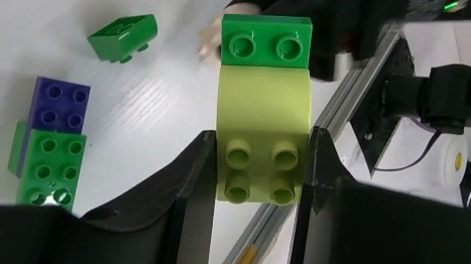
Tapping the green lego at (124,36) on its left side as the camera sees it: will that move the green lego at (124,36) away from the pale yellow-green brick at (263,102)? no
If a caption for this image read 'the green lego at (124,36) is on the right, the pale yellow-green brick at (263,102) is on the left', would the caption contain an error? yes
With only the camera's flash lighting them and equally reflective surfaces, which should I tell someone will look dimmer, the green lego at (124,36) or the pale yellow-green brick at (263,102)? the green lego
